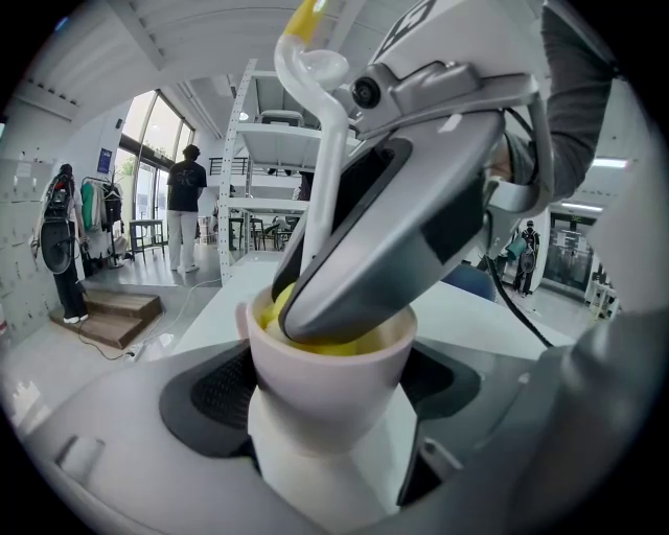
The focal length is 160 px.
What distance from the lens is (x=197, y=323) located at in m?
0.171

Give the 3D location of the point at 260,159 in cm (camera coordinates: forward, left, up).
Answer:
(106.4, 56.3, 85.9)

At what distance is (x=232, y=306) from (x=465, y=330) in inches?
14.80

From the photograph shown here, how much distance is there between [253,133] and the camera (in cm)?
64.9

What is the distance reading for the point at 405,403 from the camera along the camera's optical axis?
0.096 meters

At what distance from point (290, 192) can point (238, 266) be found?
6284 mm

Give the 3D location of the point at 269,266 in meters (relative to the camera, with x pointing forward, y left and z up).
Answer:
(0.491, 0.200, -0.005)

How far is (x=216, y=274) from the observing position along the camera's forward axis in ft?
5.513

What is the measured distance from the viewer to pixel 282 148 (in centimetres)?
90.1

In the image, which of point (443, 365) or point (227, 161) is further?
point (227, 161)

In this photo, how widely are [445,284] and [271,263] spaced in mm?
575

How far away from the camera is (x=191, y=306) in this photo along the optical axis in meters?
1.247

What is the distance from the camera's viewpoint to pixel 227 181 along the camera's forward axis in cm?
66.0

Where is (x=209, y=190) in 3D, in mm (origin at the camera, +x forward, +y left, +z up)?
(5192, 5013, 3111)

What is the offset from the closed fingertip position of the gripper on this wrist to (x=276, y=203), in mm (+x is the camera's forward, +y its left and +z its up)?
(657, 292, 381)

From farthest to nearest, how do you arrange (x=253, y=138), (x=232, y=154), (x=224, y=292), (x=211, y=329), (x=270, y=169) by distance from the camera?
(x=270, y=169) > (x=253, y=138) > (x=232, y=154) > (x=224, y=292) > (x=211, y=329)

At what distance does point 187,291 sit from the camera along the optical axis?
123.0 cm

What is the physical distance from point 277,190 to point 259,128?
20.693ft

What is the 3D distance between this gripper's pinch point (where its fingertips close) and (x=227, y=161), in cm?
95.5

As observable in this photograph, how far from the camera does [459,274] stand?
0.435m

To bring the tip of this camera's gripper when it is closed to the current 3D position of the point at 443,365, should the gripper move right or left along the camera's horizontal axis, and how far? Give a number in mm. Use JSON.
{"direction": "right", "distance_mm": 44}

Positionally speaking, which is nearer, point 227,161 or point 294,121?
point 227,161

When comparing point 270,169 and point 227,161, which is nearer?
point 227,161

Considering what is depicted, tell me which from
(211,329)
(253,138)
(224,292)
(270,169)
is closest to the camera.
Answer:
(211,329)

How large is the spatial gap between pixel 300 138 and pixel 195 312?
5.812ft

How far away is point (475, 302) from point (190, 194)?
246.8 cm

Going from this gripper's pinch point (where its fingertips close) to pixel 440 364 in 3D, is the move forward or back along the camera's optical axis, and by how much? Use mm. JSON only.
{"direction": "back", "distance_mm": 52}
